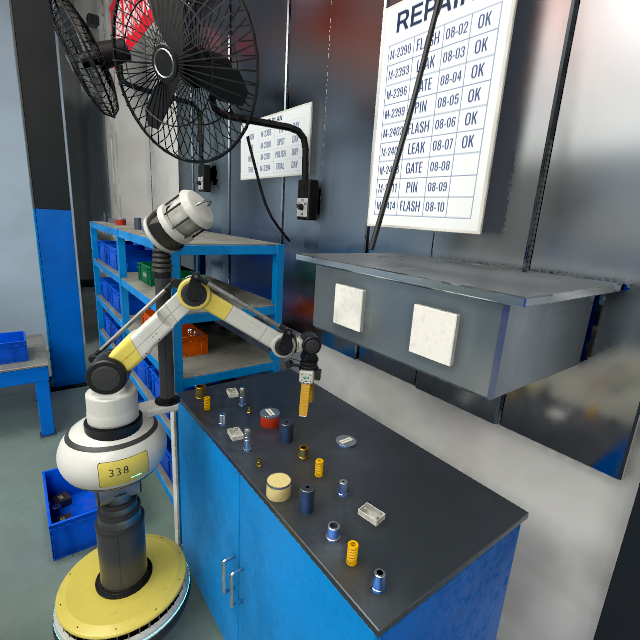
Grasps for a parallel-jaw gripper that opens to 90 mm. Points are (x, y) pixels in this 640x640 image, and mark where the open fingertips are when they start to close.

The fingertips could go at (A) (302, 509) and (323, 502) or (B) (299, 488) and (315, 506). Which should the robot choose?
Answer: B

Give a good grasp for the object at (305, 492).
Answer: [[295, 496], [318, 497]]

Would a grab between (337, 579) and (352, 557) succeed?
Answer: No

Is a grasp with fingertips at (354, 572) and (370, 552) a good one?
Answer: No

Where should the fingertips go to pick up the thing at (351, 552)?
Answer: [[342, 553], [362, 557]]

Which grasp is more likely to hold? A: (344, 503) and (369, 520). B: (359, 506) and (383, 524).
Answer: B

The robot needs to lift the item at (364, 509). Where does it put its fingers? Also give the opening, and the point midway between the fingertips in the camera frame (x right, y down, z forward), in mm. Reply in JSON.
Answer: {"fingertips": [[368, 526], [383, 510]], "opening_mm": 76, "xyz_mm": [147, 519, 1047]}

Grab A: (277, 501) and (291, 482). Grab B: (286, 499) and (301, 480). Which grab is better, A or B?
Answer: A

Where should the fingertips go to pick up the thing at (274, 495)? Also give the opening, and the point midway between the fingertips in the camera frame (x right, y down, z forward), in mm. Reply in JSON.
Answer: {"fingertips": [[262, 489], [293, 489]], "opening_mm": 85, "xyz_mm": [-117, 475, 1118]}

